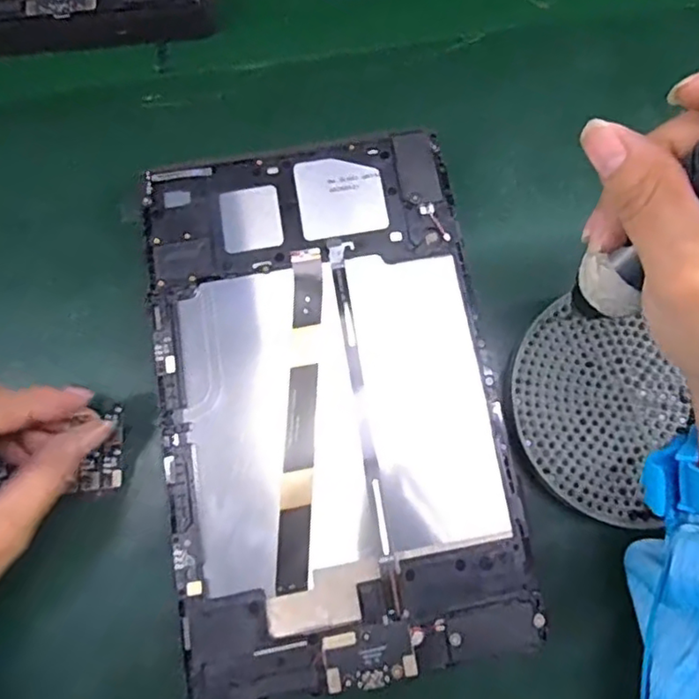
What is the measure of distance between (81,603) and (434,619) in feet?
0.523

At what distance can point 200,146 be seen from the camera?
1.078ft

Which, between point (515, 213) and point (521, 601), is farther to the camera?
point (515, 213)

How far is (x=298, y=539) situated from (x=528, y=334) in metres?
0.143

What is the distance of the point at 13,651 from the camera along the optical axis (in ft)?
0.975

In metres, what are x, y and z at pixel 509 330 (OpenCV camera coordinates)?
(0.081, -0.011, 0.300)

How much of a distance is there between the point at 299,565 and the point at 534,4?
328mm

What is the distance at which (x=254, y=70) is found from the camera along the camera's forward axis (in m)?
0.342

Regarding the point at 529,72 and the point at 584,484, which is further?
the point at 529,72

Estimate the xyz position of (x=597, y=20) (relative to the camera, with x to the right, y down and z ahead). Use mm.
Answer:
(144, -190, 329)

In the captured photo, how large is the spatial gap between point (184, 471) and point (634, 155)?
21.9 cm

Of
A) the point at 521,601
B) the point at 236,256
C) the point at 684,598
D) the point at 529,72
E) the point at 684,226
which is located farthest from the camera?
the point at 529,72

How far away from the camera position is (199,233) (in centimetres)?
29.7

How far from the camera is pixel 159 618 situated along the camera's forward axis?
0.299m

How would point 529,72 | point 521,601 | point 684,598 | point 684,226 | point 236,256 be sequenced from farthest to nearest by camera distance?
point 529,72 > point 236,256 > point 521,601 > point 684,598 > point 684,226

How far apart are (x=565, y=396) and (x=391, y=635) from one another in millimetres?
134

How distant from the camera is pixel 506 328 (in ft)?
0.985

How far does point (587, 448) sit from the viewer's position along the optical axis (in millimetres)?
294

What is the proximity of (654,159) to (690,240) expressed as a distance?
0.088 feet

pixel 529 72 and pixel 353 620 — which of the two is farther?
pixel 529 72

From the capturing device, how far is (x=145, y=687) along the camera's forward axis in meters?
0.294

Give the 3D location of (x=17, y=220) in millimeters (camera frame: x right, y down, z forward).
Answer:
(-294, -119, 572)

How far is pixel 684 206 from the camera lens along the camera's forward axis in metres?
0.171
